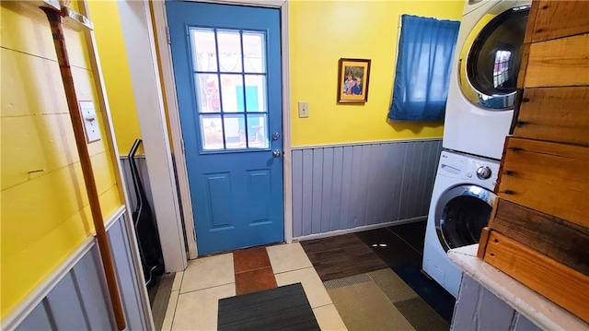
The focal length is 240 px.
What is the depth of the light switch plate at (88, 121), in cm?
84.5
